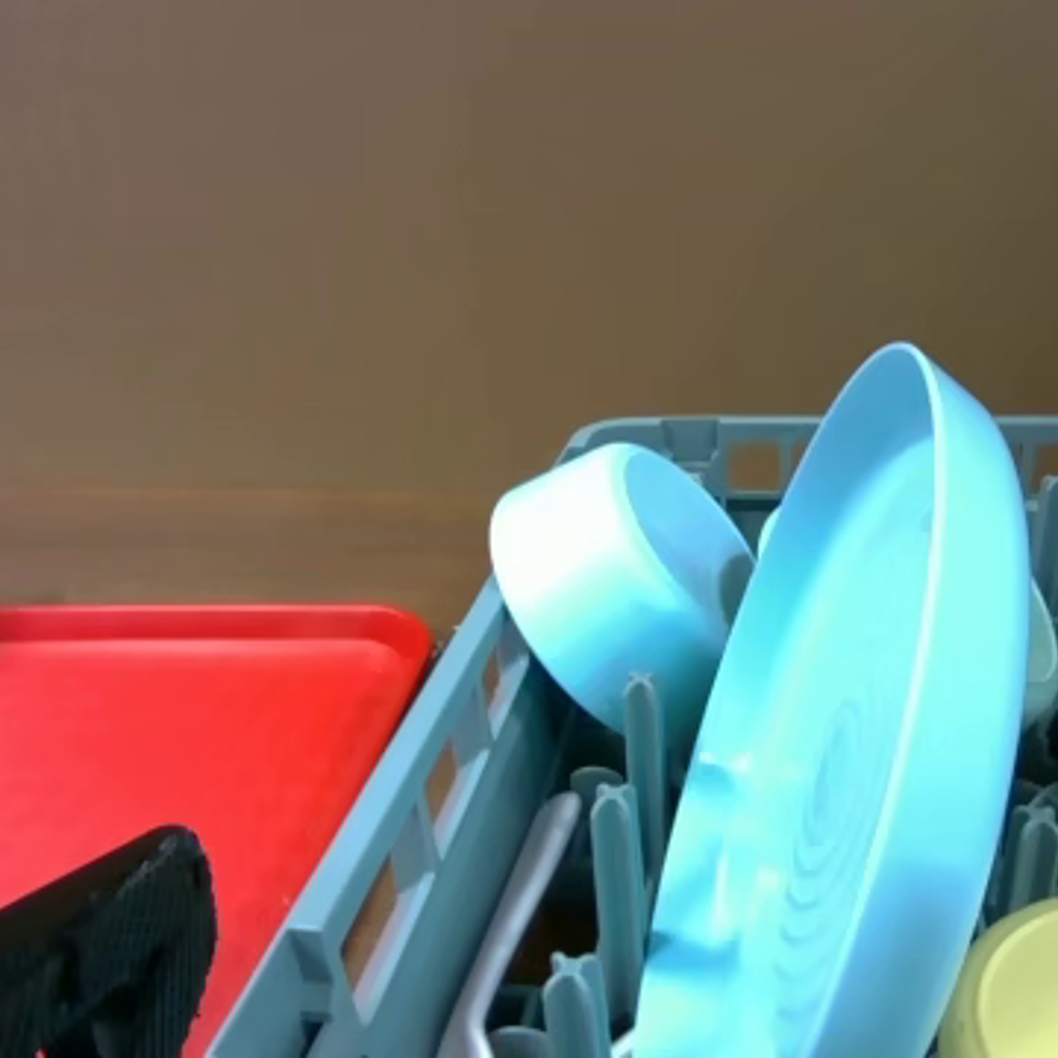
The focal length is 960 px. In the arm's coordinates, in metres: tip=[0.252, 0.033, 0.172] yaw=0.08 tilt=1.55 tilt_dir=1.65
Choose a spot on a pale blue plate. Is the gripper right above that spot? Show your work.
Pale blue plate: at (836, 833)
Where the gripper would land: below the image
Offset right in the image ≈ 0.036 m
Offset up in the image ≈ 0.103 m
Image right, in the arm's axes = (cos(yaw), sin(yaw)) = (cos(0.08), sin(0.08)) = (0.997, 0.080)
Image up, in the arm's axes = (-sin(yaw), cos(yaw)) = (-0.080, 0.997)
Move = offset right * image right + offset up * image up = 0.036 * (0.997, 0.080) + 0.103 * (-0.080, 0.997) = (0.028, 0.106) m
Target = tip + move = (0.252, 0.033) + (0.028, 0.106) = (0.280, 0.139) m
Length of the move = sqrt(0.028^2 + 0.106^2) = 0.110 m
Lined up (within 0.02 m)? 0.110 >= 0.02, so no
